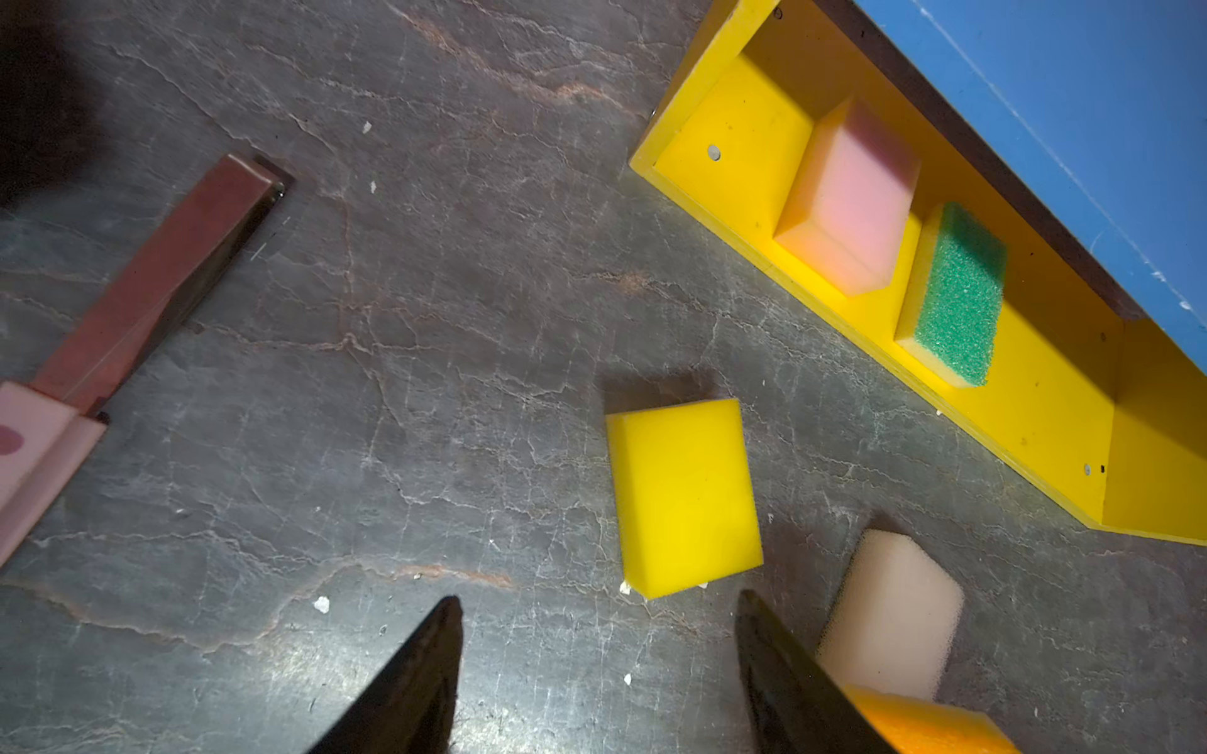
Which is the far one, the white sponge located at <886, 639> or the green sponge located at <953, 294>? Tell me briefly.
The more distant is the green sponge.
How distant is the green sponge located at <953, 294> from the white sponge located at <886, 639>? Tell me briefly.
roughly 224 millimetres
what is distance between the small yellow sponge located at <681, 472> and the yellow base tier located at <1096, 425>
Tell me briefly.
Around 440 millimetres, point to point.
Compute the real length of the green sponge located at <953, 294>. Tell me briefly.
117 millimetres, roughly.
